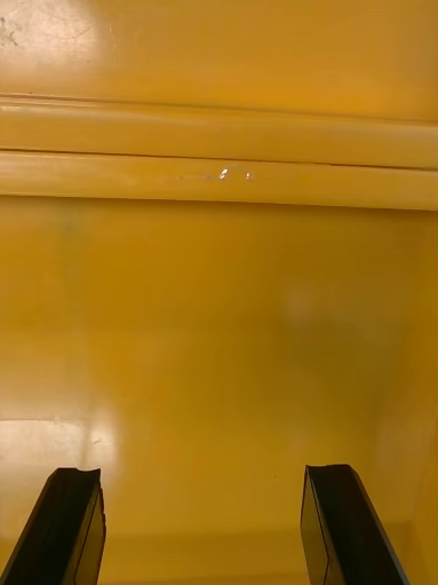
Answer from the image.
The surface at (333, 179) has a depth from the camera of 6.5in.
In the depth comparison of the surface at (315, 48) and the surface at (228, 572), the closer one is the surface at (315, 48).
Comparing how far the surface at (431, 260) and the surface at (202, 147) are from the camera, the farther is the surface at (431, 260).
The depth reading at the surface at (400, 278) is 10.0in.
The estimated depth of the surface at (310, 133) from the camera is 6.3in.
